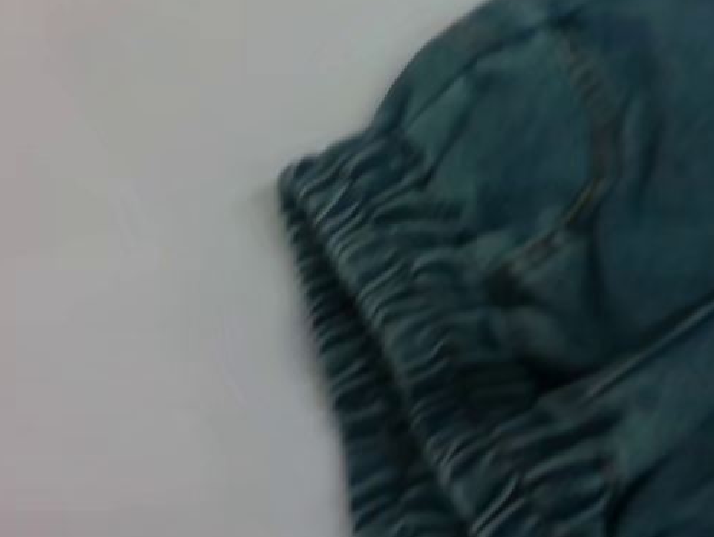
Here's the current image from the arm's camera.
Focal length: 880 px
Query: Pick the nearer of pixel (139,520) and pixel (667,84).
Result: pixel (139,520)
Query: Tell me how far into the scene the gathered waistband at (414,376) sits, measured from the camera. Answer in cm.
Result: around 24.3cm
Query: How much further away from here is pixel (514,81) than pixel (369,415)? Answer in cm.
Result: around 4.1cm
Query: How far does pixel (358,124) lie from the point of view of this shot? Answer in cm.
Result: around 29.4cm
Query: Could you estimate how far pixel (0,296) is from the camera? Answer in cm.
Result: around 27.8cm
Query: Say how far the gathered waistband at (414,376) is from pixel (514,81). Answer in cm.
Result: around 10.8cm
